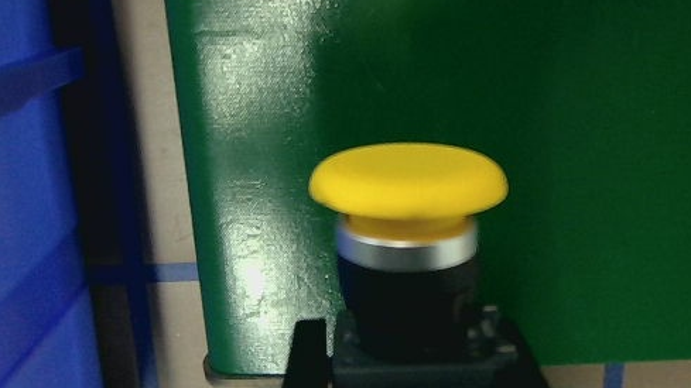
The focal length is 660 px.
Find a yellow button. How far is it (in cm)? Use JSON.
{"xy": [396, 182], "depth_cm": 14.5}
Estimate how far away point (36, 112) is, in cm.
28.4
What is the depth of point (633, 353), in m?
0.270
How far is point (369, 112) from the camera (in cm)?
24.5
